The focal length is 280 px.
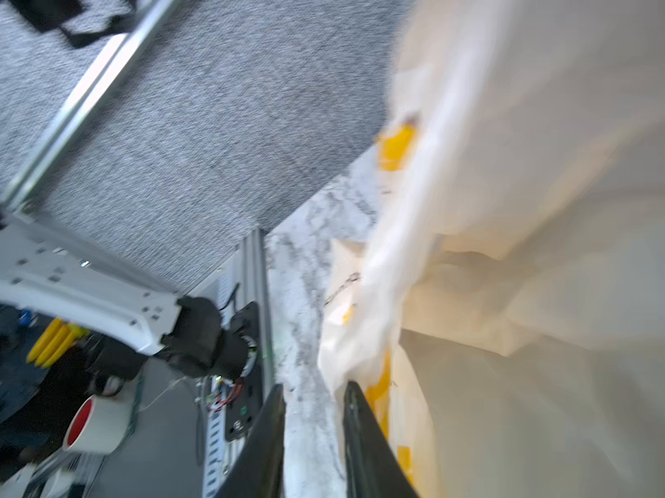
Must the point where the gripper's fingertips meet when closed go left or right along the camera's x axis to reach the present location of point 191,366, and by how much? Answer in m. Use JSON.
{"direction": "left", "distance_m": 0.187}

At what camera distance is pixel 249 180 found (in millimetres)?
611

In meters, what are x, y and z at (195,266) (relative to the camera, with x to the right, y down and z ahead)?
(-0.357, 0.042, 0.704)

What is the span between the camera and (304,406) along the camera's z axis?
1.168 ft

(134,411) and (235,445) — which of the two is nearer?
(235,445)

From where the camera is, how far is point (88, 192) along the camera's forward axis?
1.758 feet

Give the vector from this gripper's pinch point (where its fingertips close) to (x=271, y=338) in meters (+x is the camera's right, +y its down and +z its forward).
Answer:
(-0.096, 0.087, 0.358)

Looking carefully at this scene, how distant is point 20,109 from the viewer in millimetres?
430

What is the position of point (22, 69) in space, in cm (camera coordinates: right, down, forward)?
(-49.3, -26.7, 40.2)

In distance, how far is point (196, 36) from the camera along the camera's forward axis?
0.444m

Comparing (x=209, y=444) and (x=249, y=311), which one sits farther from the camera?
(x=249, y=311)

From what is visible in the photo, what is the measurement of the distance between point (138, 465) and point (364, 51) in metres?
0.823

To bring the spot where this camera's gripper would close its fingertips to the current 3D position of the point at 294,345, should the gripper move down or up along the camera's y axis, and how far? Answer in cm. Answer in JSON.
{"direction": "down", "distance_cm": 8.6}

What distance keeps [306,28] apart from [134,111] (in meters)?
0.340

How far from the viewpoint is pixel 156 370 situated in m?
0.612

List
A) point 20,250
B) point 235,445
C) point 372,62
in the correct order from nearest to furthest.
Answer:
point 20,250
point 235,445
point 372,62

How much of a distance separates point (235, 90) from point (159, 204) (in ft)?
0.932

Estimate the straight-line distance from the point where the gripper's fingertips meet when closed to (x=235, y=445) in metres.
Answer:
0.381

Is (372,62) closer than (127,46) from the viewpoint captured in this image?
No

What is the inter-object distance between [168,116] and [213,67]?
120 mm

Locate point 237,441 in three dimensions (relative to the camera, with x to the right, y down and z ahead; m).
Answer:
(-0.133, 0.251, 0.387)

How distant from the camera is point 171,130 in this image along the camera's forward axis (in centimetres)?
51.3

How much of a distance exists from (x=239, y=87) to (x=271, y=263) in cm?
31.8

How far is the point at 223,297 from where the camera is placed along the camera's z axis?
60.4cm

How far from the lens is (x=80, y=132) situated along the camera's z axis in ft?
1.562

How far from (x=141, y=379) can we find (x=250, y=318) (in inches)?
14.64

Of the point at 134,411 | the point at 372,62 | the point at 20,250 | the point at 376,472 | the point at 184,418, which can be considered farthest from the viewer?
the point at 134,411
